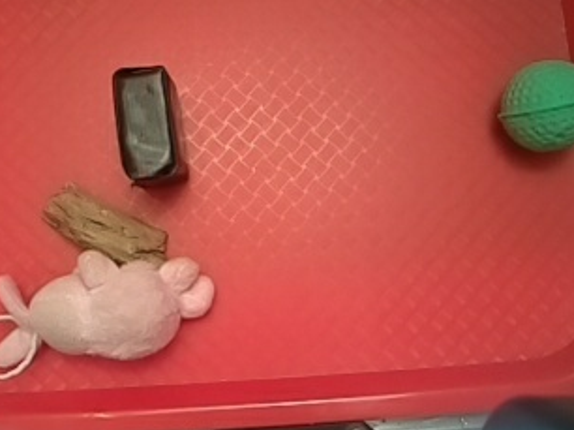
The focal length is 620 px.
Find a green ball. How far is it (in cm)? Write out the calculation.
Pixel: (548, 107)
Edges: (547, 61), (547, 153)
Apparent size = 153 - 61 = 92 px
Physical size ≈ 4.2 cm
Distance from the camera = focal length * physical size / apparent size = 620 * 4.2 / 92 = 28.3 cm
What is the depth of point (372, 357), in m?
0.29
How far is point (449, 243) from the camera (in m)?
0.29
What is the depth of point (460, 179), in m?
0.30
